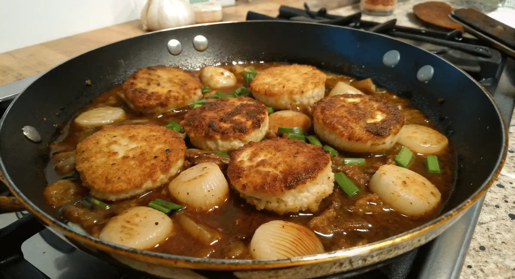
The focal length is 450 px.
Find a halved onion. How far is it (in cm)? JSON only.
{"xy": [283, 241], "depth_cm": 23.1}
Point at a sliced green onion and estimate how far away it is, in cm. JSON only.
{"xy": [164, 206], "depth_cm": 26.8}
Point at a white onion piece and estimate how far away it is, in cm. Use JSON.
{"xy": [138, 228], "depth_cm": 24.7}
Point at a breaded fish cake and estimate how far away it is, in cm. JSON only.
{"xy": [128, 159], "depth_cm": 28.7}
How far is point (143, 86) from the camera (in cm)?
36.5
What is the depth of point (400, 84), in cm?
38.6
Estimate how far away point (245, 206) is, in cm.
27.2
